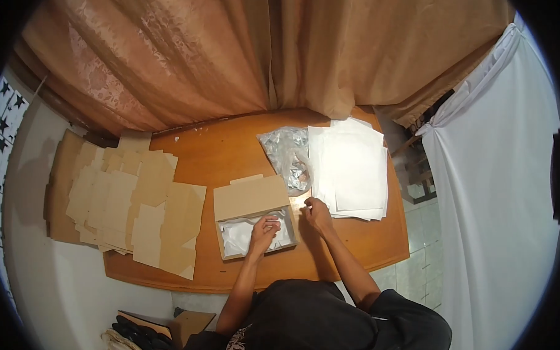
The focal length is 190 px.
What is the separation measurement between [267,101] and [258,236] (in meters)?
0.55

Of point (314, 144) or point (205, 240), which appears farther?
point (314, 144)

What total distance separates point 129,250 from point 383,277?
5.614ft

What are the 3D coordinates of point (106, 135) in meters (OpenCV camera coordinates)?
(-0.978, -0.225, 0.719)

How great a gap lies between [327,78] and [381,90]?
32.0cm

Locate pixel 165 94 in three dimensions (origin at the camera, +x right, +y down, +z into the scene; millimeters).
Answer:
(-408, -292, 548)

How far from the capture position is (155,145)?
796 mm

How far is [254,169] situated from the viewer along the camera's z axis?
0.76 m

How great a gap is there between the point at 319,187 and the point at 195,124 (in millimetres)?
645

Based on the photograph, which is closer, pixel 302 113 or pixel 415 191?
pixel 302 113

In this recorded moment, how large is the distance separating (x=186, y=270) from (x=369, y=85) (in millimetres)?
1087

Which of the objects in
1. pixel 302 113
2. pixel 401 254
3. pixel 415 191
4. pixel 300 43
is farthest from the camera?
pixel 415 191

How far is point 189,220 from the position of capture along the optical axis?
0.70 metres

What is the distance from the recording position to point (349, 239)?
26.49 inches

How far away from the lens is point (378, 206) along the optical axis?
67.8 centimetres

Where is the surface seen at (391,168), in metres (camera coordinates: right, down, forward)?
(0.504, -0.028, 0.753)

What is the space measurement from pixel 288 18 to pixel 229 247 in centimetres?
74.8

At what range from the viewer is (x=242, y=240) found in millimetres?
678

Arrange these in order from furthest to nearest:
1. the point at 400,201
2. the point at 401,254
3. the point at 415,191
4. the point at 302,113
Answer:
the point at 415,191, the point at 302,113, the point at 400,201, the point at 401,254

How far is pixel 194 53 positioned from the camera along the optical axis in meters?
0.41

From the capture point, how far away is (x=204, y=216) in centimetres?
71.1

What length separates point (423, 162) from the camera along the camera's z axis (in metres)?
1.31

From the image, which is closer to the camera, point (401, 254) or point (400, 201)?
point (401, 254)
